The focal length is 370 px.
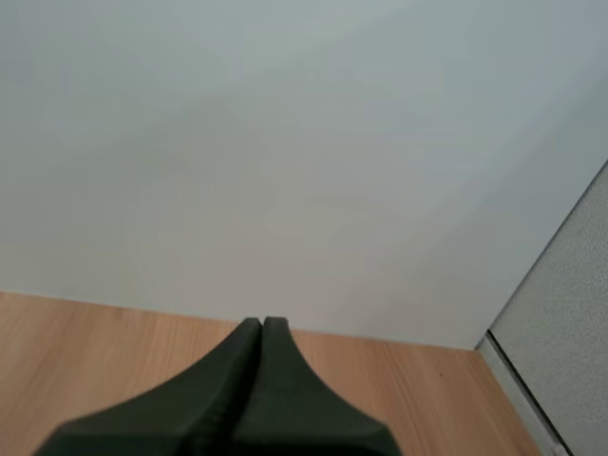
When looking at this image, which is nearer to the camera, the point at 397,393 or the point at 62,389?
the point at 62,389

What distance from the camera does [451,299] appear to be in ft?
1.75

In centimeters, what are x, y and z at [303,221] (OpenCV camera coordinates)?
(-0.3, -1.2, 43.8)

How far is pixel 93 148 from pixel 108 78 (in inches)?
2.87

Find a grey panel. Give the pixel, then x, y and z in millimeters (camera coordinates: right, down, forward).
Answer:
(561, 342), at (320, 139, 457)

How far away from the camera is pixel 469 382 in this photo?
530mm

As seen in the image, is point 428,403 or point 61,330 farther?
point 428,403

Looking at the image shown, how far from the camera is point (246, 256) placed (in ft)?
1.50

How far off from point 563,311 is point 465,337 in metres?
0.16

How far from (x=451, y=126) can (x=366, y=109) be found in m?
0.10

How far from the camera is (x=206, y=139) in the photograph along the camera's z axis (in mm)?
373

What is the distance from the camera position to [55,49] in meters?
0.32

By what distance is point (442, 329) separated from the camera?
56.4cm

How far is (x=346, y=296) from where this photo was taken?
51.0 cm

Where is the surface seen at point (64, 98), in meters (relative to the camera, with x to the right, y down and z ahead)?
(-0.225, -0.124, 0.339)

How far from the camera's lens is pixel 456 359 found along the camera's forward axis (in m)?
0.56

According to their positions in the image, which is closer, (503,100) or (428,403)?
(503,100)

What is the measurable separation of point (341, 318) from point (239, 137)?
0.30 meters
